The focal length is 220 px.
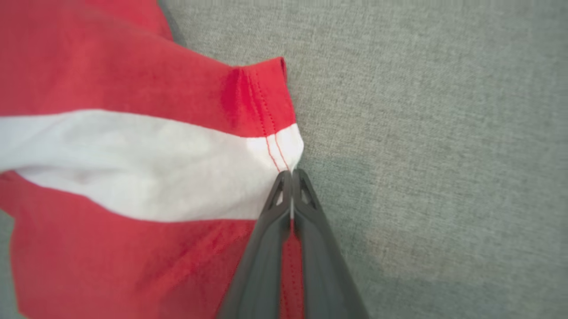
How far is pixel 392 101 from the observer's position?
0.104 m

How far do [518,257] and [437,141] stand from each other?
6.4 centimetres

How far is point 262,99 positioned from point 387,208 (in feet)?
0.251

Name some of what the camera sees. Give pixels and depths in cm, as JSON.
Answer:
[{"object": "leg hem", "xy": [275, 128], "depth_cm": 10.1}]

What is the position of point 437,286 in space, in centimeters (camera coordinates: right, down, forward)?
(7.0, 5.9, 9.7)

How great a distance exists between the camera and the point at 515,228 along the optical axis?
0.310ft

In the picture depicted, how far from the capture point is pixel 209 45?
4.62 inches

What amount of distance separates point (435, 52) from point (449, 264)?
10.0 cm

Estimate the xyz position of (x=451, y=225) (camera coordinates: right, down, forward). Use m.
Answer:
(0.076, 0.031, 0.098)

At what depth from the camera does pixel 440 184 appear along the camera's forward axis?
0.099 m

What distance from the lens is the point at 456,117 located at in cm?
10.0

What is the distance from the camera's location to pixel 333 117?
107mm

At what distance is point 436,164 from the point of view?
100 millimetres

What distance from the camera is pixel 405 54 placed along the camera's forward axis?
105 millimetres

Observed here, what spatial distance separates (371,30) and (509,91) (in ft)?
0.234
